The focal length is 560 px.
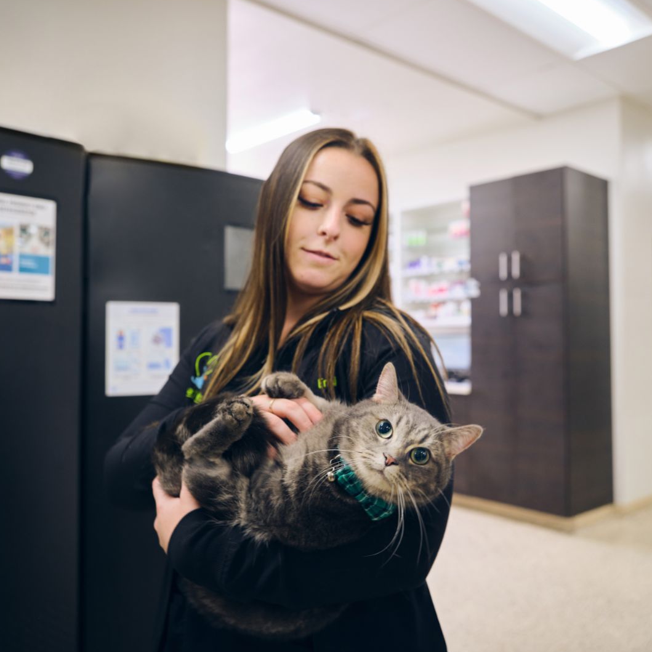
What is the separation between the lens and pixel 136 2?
2784 mm

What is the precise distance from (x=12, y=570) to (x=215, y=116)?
2365 mm

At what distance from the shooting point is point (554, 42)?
3.57 metres

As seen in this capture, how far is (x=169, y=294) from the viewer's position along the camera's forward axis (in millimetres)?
2044

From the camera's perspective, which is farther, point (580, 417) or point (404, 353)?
point (580, 417)

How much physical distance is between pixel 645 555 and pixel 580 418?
0.92 metres

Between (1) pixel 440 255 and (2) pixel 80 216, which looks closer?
(2) pixel 80 216

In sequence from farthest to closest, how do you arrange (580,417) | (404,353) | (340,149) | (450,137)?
1. (450,137)
2. (580,417)
3. (340,149)
4. (404,353)

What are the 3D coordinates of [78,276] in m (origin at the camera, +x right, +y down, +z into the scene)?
(-0.80, -0.16, 1.81)

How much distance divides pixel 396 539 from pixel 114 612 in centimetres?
163

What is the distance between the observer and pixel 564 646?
2.43m

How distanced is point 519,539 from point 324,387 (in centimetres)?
340

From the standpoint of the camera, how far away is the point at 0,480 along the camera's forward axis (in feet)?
5.39

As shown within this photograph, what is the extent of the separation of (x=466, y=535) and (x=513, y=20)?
328 cm

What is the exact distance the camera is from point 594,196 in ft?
13.7

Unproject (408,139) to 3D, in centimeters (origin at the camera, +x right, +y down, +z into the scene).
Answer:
(81, -182, 548)

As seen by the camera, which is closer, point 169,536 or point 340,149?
point 169,536

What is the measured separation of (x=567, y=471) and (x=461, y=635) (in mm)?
1705

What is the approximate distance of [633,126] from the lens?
14.8 ft

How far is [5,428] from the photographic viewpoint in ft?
5.40

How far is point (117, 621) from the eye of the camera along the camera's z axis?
6.33 ft

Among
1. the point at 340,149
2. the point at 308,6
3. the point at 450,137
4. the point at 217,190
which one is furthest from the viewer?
the point at 450,137

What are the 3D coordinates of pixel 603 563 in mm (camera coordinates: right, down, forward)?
(1653, 1411, 3349)
